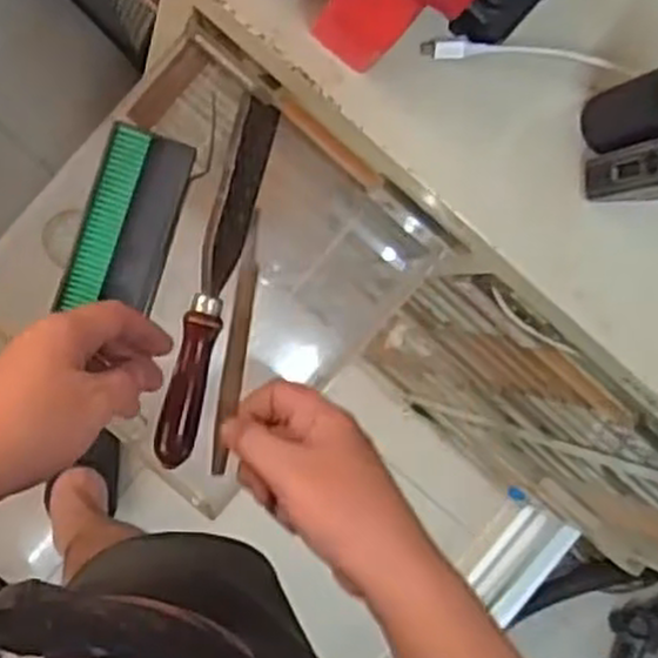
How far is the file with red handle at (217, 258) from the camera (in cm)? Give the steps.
Opposite edges: (261, 99), (166, 468)
Actual size ≈ 26.0 cm
Size in pixels = √((261 − 166)² + (468 − 99)²) = 381 px
Focal length ≈ 910 px
Depth = focal length × actual size ÷ size in pixels = 910 × 26.0 ÷ 381 = 62.1 cm
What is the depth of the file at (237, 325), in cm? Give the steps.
Opposite edges: (256, 208), (217, 475)
Actual size ≈ 17.7 cm
Size in pixels = √((256 − 217)² + (475 − 208)²) = 270 px
Depth = focal length × actual size ÷ size in pixels = 910 × 17.7 ÷ 270 = 59.7 cm
